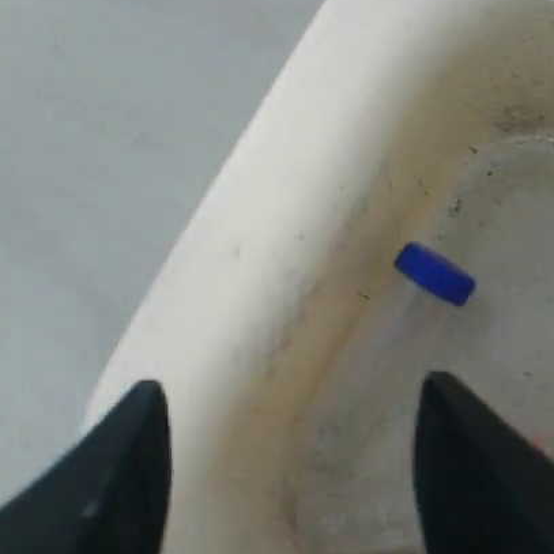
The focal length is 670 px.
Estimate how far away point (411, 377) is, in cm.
30.1
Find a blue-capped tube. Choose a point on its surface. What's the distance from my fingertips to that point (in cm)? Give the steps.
Where the fingertips would meet: pixel (289, 422), depth ≈ 12.0 cm
Blue-capped tube: pixel (434, 274), depth ≈ 29.2 cm
Forward = object depth - fingertip depth = 29.2 - 12.0 = 17.2 cm
Right of the fingertips ≈ 6.3 cm
Down from the fingertips ≈ -1.9 cm
Distance = √(forward² + right² + down²) = √(17.2² + 6.3² + (-1.9)²) = 18.4 cm
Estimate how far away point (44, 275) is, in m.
0.42
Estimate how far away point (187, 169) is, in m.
0.40
